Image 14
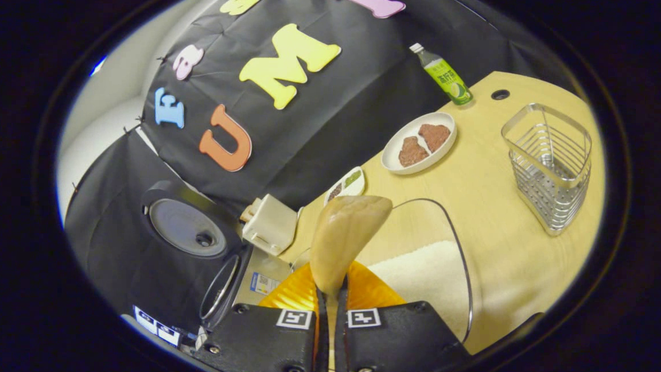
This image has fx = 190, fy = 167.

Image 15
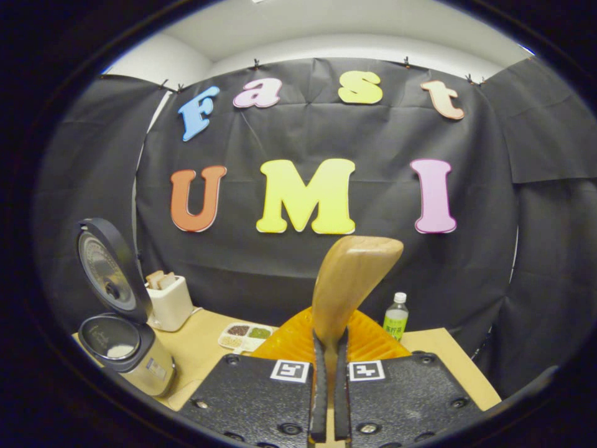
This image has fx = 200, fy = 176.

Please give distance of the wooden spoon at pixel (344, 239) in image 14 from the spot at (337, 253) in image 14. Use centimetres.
1.0 cm
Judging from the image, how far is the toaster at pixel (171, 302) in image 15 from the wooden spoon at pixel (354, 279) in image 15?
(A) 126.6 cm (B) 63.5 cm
B
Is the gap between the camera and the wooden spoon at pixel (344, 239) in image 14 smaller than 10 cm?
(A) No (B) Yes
B
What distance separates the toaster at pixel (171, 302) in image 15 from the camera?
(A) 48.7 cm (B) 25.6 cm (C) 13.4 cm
A
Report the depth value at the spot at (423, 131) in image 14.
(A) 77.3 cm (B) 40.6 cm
B
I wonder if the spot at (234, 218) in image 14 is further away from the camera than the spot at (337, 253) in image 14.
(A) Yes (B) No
A
